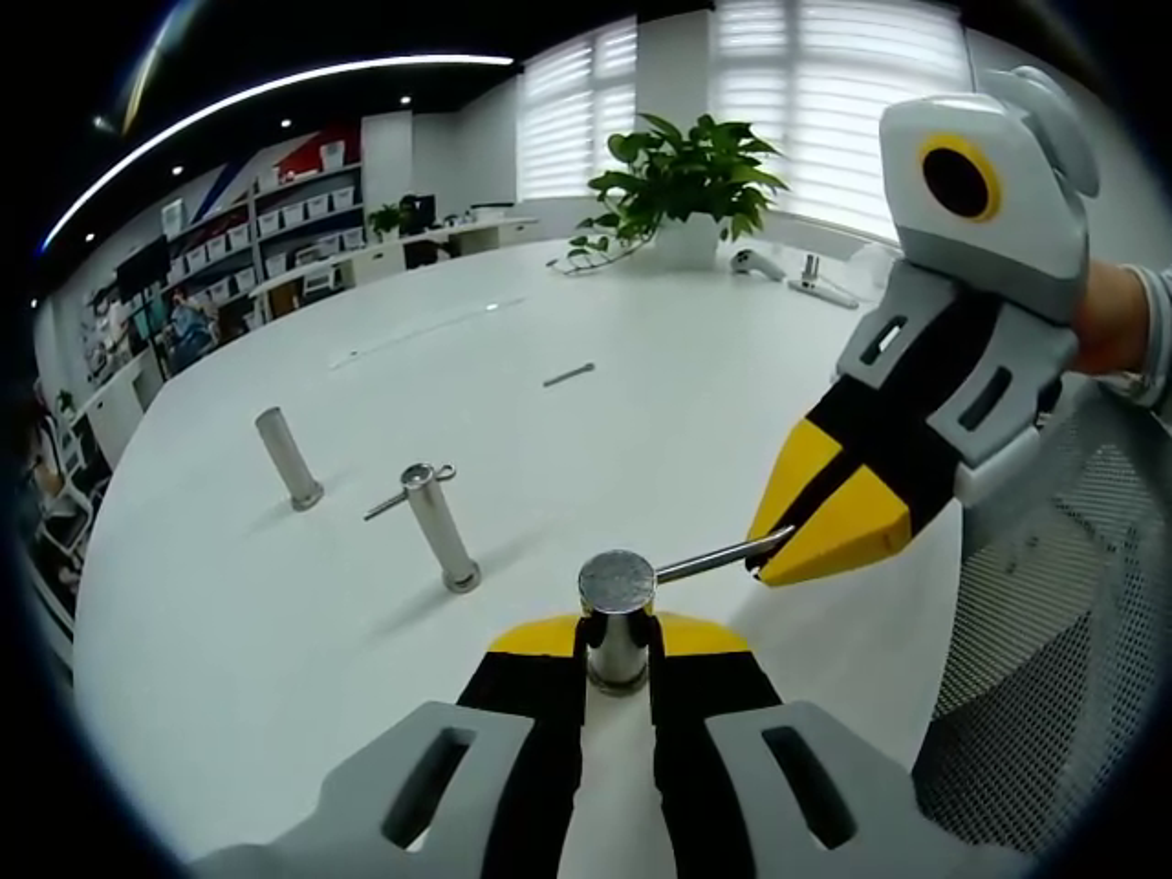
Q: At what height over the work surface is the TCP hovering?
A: 31 millimeters
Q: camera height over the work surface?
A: 147 millimeters
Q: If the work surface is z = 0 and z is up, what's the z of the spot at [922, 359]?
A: 114 millimeters
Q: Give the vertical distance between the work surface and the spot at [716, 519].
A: 0 millimeters
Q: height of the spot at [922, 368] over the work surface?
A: 111 millimeters
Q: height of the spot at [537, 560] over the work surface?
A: 0 millimeters
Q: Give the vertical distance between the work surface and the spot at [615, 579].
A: 62 millimeters
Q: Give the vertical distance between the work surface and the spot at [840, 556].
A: 68 millimeters
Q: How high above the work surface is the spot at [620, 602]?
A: 62 millimeters
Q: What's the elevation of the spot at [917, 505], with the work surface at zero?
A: 89 millimeters
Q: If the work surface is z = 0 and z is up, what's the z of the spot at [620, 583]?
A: 62 millimeters
